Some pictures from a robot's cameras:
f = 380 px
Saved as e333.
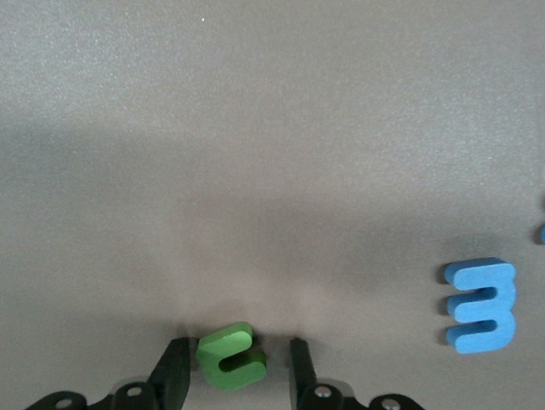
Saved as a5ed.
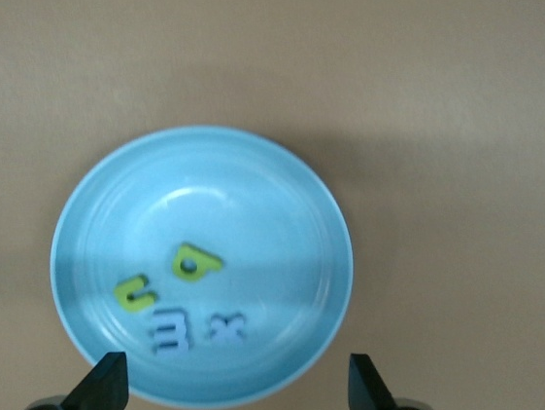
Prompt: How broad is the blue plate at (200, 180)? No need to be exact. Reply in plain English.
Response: About 197 mm across.

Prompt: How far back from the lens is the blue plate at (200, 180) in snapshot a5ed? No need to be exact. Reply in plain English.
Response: 254 mm, roughly.

